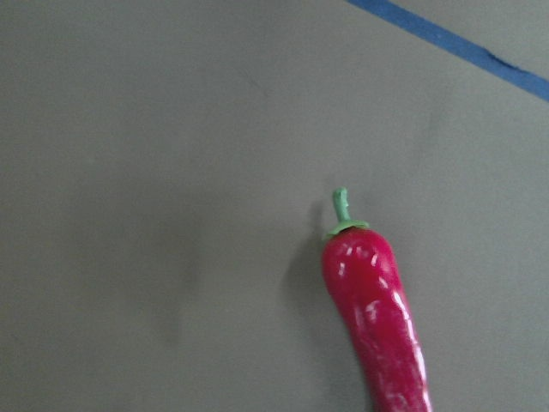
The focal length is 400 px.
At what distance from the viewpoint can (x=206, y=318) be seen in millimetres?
195

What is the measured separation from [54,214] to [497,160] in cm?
22.4

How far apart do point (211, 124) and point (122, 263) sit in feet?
0.269

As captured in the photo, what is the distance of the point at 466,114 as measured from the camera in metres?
0.201

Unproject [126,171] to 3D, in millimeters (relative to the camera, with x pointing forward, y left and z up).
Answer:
(201, 75, 19)

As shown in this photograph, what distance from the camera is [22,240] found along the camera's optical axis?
0.199m

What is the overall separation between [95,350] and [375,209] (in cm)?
15.4

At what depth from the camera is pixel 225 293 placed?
0.196 metres

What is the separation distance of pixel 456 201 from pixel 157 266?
15.2 cm

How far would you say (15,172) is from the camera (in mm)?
201

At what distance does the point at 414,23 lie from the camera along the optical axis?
8.06 inches

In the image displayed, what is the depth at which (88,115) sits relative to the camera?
0.203 metres

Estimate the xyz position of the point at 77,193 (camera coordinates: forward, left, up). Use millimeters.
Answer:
(200, 99, 7)

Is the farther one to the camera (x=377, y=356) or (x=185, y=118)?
(x=185, y=118)

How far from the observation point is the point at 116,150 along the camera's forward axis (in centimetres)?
20.1

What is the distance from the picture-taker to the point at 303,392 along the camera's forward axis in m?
0.193

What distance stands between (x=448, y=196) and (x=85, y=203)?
181 millimetres

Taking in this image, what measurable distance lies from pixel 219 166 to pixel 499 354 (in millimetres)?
165

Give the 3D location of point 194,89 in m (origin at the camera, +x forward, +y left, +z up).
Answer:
(0.203, 0.041, 0.060)

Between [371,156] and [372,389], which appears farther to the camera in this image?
[371,156]

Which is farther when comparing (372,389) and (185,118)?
(185,118)
